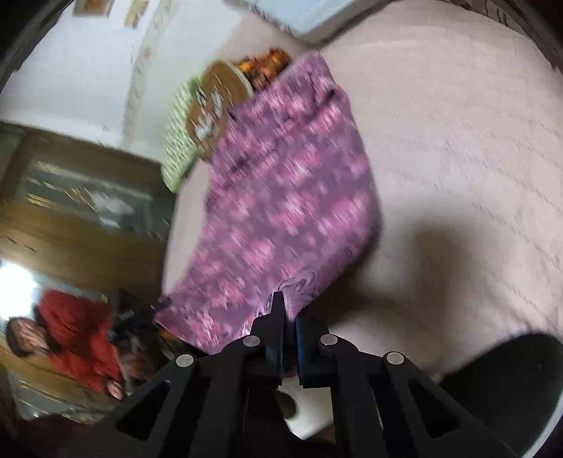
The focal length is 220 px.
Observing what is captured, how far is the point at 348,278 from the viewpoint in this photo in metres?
0.195

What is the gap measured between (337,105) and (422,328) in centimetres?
28.5

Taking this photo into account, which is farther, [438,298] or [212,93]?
[212,93]

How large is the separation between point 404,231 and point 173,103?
105.6 cm

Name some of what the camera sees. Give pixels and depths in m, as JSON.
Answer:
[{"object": "bed", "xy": [457, 159], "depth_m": 0.122}, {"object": "brown printed cloth", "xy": [217, 98], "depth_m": 0.566}]

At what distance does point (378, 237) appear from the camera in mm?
178

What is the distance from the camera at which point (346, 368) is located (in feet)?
0.200

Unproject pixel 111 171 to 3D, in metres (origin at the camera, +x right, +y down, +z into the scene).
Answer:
(-1.212, -0.487, 1.093)

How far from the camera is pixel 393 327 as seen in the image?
0.485 feet

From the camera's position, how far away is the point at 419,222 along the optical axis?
0.148 metres

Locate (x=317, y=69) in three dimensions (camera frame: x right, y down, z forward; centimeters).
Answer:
(6.0, -31.7, 30.3)

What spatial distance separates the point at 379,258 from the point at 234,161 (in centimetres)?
41.2

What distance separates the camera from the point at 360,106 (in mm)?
222

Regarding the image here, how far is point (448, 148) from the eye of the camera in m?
0.128

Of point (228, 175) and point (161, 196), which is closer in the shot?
point (228, 175)

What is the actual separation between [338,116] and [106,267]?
1464mm

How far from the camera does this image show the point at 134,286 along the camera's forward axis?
113.3cm

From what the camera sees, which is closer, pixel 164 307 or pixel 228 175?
pixel 164 307
